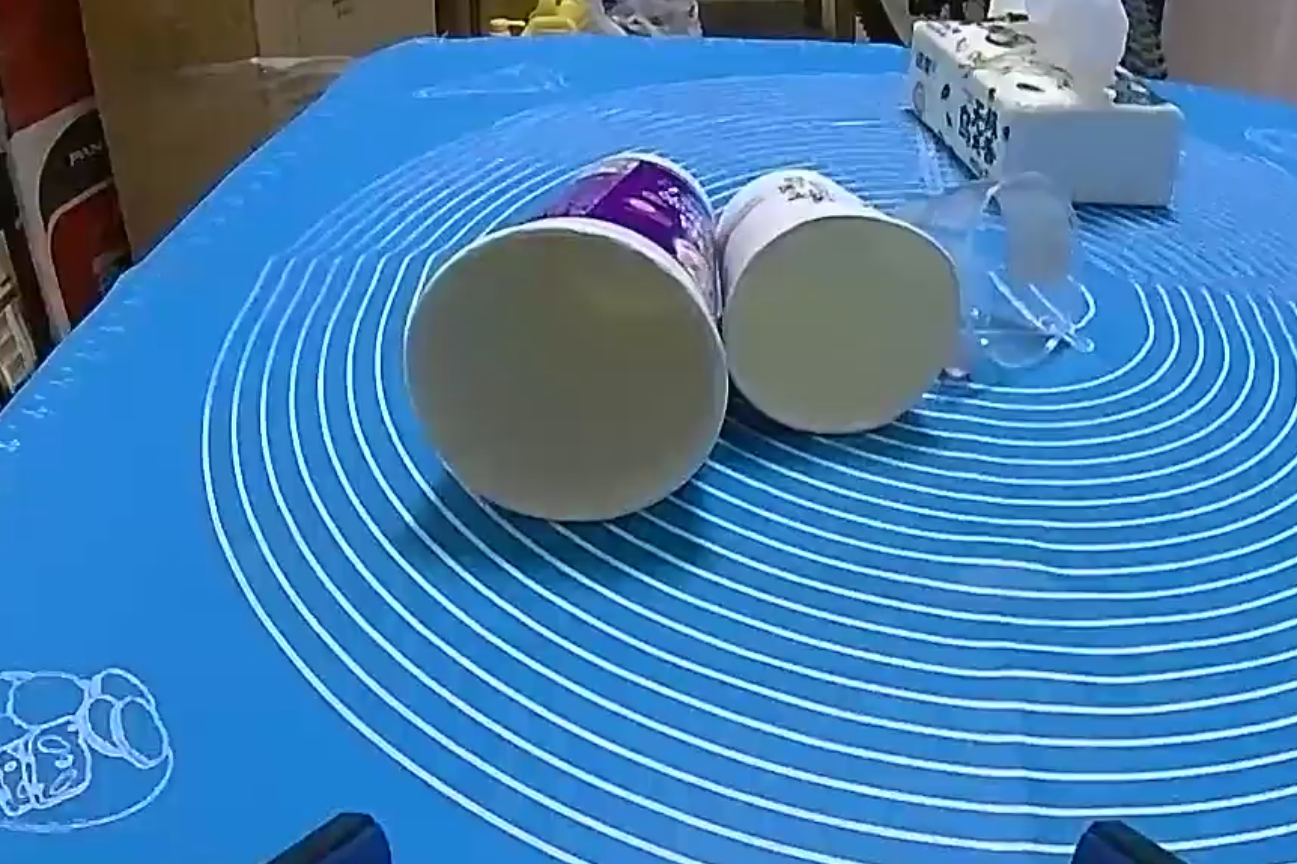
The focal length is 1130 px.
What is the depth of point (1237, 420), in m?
0.345
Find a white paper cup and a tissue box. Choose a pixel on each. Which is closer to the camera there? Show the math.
White paper cup: pixel (564, 363), depth ≈ 26.7 cm
Tissue box: pixel (1007, 112), depth ≈ 43.9 cm
Compare the depths: 26.7 < 43.9
Answer: white paper cup
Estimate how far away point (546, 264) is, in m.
0.253
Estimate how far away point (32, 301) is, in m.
1.050
